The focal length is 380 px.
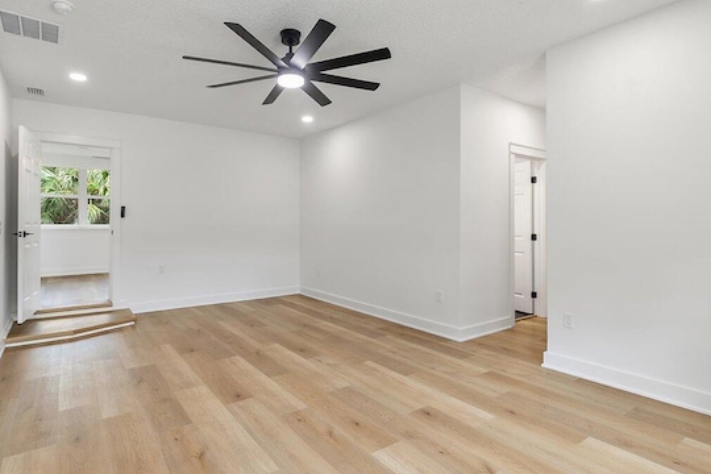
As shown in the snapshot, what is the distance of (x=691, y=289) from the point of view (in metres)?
2.67

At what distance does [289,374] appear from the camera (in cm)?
305

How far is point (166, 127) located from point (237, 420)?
4407mm

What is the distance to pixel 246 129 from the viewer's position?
5858mm

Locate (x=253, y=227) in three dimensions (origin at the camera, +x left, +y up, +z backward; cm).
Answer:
(166, 16, -611)

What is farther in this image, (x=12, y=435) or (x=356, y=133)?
(x=356, y=133)

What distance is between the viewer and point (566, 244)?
3.28 m

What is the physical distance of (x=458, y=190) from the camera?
4.08m

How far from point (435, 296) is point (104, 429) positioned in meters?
3.26

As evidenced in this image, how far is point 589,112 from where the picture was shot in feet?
10.3

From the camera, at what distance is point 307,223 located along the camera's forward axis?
21.1 ft

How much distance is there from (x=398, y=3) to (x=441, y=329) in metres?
3.12

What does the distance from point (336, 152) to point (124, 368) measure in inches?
156

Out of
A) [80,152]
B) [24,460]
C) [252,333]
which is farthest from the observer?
[80,152]

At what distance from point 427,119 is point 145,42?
288 centimetres

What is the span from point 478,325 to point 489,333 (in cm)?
20

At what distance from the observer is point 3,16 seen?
101 inches

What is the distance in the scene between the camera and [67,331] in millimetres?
3840

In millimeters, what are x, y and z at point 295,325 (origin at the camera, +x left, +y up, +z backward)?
(720, -1054, -4512)

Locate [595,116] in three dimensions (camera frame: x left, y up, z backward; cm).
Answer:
(-184, 93, -310)

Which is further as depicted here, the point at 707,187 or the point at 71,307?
the point at 71,307

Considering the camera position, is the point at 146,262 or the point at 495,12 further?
the point at 146,262

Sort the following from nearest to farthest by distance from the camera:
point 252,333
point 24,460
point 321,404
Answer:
1. point 24,460
2. point 321,404
3. point 252,333
